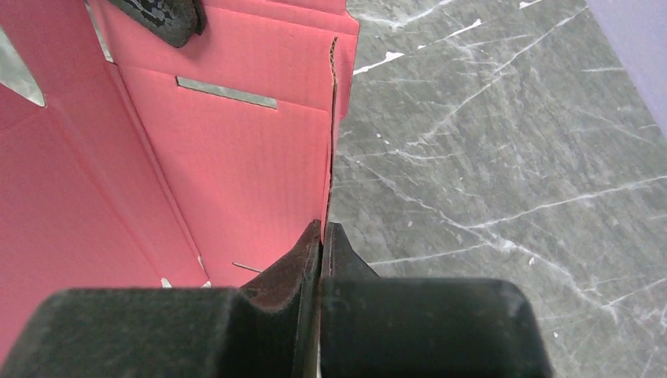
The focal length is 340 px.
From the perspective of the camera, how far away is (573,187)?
38.4cm

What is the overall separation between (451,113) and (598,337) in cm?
28.3

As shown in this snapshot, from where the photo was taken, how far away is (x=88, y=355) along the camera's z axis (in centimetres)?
3.0

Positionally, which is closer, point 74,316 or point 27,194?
point 74,316

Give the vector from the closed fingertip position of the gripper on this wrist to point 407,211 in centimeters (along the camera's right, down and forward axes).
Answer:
(7.2, 0.5, 19.0)

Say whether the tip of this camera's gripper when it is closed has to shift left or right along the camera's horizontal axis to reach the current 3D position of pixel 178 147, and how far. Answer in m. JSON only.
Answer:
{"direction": "left", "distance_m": 0.057}

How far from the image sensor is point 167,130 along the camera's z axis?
126 mm

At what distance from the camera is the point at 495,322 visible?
0.104 ft

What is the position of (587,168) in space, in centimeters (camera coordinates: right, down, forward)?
(28.8, -2.2, 39.2)

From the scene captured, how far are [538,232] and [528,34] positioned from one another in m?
0.238

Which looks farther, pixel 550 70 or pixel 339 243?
pixel 550 70

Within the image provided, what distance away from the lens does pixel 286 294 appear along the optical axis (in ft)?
0.236

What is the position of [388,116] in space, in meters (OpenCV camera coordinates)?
(0.051, -0.074, 0.353)

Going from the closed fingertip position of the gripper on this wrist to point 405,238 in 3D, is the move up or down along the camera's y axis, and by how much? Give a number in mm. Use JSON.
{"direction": "down", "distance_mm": 31}

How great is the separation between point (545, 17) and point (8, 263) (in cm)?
53.1

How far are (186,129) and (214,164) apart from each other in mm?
17

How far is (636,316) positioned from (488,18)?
37.5 centimetres

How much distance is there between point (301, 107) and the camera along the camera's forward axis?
0.103 metres

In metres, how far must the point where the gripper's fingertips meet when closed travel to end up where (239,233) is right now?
0.046

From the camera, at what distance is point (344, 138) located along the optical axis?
0.339 m

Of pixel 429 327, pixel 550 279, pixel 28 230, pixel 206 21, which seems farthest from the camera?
pixel 550 279

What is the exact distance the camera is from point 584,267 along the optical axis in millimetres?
369

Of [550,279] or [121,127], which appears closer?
[121,127]

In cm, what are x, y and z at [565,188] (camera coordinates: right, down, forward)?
(25.5, 0.1, 38.1)

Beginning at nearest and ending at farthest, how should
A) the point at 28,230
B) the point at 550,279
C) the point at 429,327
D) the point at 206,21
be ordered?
the point at 429,327 < the point at 206,21 < the point at 28,230 < the point at 550,279

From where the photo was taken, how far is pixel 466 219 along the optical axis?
35.0 centimetres

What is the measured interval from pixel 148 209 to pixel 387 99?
26.6 centimetres
